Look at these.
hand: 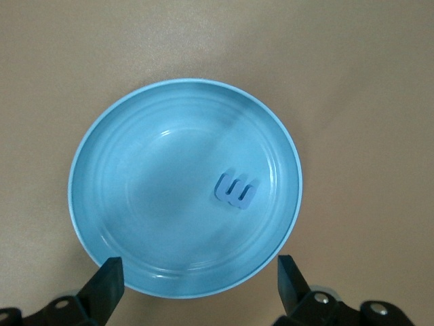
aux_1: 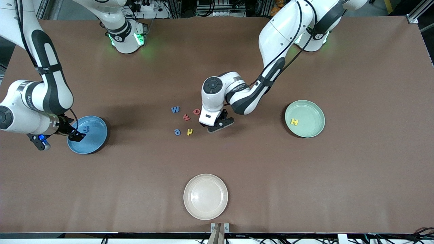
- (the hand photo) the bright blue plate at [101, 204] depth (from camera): 0.228 m
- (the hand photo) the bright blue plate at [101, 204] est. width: 0.195 m
